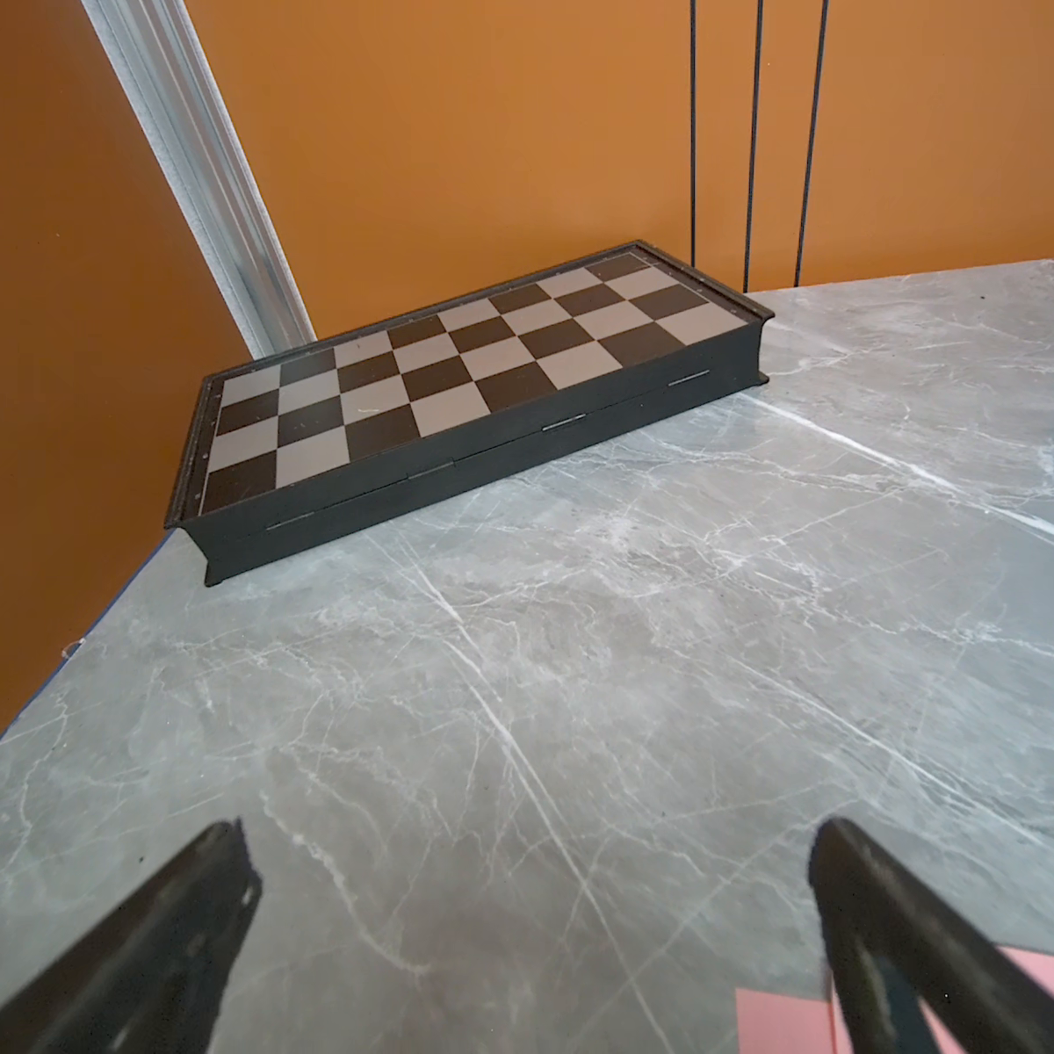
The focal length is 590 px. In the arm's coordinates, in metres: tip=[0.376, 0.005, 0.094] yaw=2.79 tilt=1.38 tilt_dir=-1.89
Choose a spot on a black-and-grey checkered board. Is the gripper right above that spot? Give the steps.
Black-and-grey checkered board: pixel (396, 386)
Going straight down, the gripper lands at: (584, 1013)
Gap right in the image ≈ -0.082 m
Gap up in the image ≈ 0.255 m
Image right, in the arm's axes = (cos(yaw), sin(yaw)) = (cos(2.79), sin(2.79)) = (-0.939, 0.344)
Image up, in the arm's axes = (-sin(yaw), cos(yaw)) = (-0.344, -0.939)
Move = gap right · image right + gap up · image up = -0.082 · (-0.939, 0.344) + 0.255 · (-0.344, -0.939) = (-0.011, -0.268) m
Target = tip + move = (0.376, 0.005) + (-0.011, -0.268) = (0.365, -0.263) m
Length of the move = √((-0.011)² + (-0.268)²) = 0.268 m
Lined up (within 0.02 m)? 0.268 ≥ 0.02, so no
